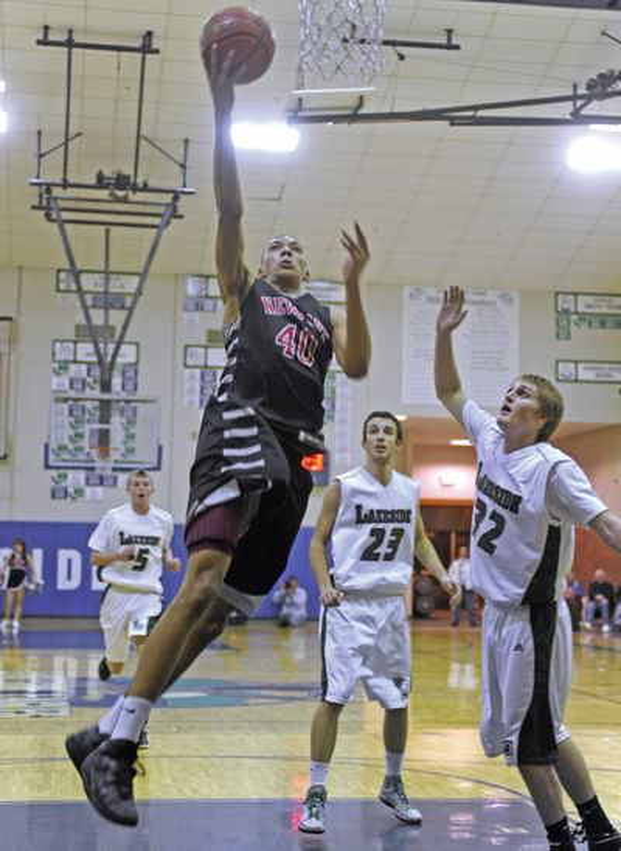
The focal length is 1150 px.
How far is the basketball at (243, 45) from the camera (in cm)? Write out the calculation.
Edges: (238, 6), (238, 85)
Real size ≈ 30.1 cm
Size in the image = 85 - 6 = 79 px
Distance from the camera = focal length * real size / size in the image = 1150 * 30.1 / 79 = 438.2 cm
